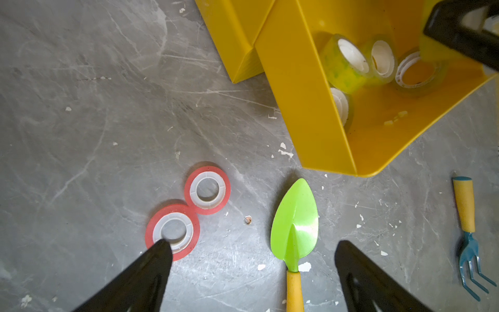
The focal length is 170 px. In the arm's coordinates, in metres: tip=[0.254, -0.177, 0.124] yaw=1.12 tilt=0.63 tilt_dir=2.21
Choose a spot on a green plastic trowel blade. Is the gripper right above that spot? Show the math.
Green plastic trowel blade: pixel (295, 225)
Going straight down, the gripper lands at: (219, 205)
Error right in the picture: about 0.105 m
Error up in the picture: about -0.034 m
Picture right, in the arm's axes = (cos(yaw), sin(yaw)) = (cos(1.12), sin(1.12)) = (0.436, 0.900)
Picture up, in the arm's axes = (-sin(yaw), cos(yaw)) = (-0.900, 0.436)
Move = error right * picture right + error up * picture up = 0.105 * (0.436, 0.900) + (-0.034) * (-0.900, 0.436) = (0.076, 0.080) m
Goal = tip + move = (0.254, -0.177) + (0.076, 0.080) = (0.330, -0.097) m
Distance to move = sqrt(0.076^2 + 0.080^2) = 0.110 m
Lined up (within 0.02 m)? 0.110 >= 0.02, so no
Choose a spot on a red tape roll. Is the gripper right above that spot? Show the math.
Red tape roll: pixel (203, 207)
Going straight down, the gripper lands at: (219, 205)
Error right in the picture: about -0.017 m
Error up in the picture: about -0.001 m
Picture right, in the arm's axes = (cos(yaw), sin(yaw)) = (cos(1.12), sin(1.12)) = (0.436, 0.900)
Picture up, in the arm's axes = (-sin(yaw), cos(yaw)) = (-0.900, 0.436)
Move = error right * picture right + error up * picture up = -0.017 * (0.436, 0.900) + (-0.001) * (-0.900, 0.436) = (-0.007, -0.016) m
Goal = tip + move = (0.254, -0.177) + (-0.007, -0.016) = (0.247, -0.193) m
Distance to move = sqrt((-0.007)^2 + (-0.016)^2) = 0.017 m
Lined up (within 0.02 m)? 0.017 < 0.02, so yes
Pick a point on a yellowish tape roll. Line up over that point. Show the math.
Yellowish tape roll: pixel (378, 50)
Going straight down, the gripper lands at: (219, 205)
Error right in the picture: about 0.150 m
Error up in the picture: about 0.155 m
Picture right, in the arm's axes = (cos(yaw), sin(yaw)) = (cos(1.12), sin(1.12)) = (0.436, 0.900)
Picture up, in the arm's axes = (-sin(yaw), cos(yaw)) = (-0.900, 0.436)
Move = error right * picture right + error up * picture up = 0.150 * (0.436, 0.900) + 0.155 * (-0.900, 0.436) = (-0.074, 0.203) m
Goal = tip + move = (0.254, -0.177) + (-0.074, 0.203) = (0.180, 0.026) m
Distance to move = sqrt((-0.074)^2 + 0.203^2) = 0.216 m
Lined up before moving (within 0.02 m)? 0.216 >= 0.02, so no
